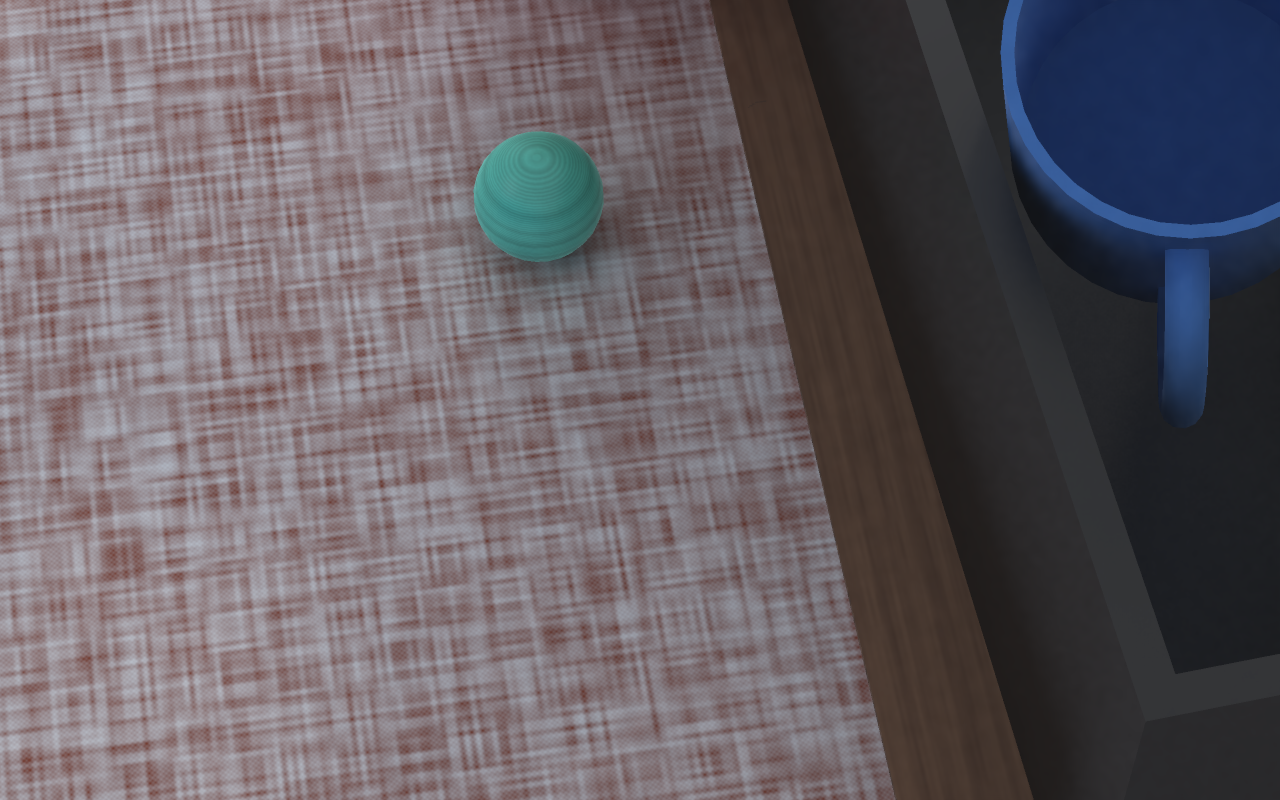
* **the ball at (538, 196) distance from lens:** 86.5 cm.
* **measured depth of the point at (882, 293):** 87.8 cm.
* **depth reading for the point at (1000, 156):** 90.5 cm.
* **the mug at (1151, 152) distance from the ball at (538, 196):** 15.8 cm.
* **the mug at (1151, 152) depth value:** 83.7 cm.
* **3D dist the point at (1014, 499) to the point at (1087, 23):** 14.4 cm.
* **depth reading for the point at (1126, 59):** 84.0 cm.
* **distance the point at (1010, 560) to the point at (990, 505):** 1.7 cm.
